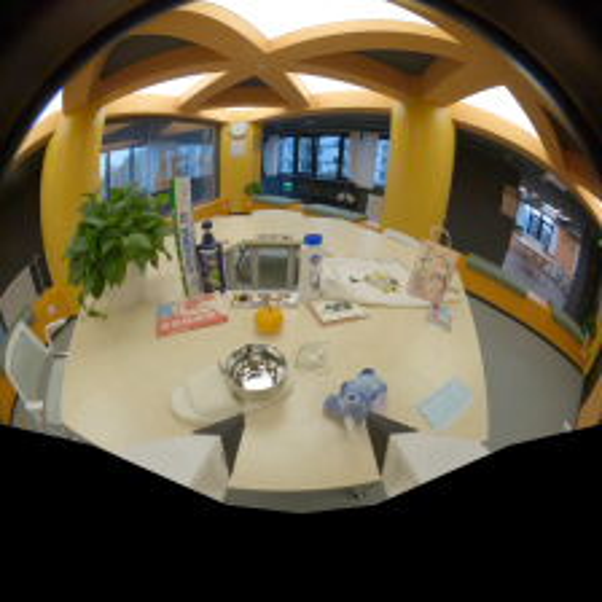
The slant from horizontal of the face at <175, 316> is 1°.
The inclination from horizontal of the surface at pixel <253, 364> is 60°.
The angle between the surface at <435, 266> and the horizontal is 72°.
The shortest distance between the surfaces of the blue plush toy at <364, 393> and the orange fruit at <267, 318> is 227 mm.
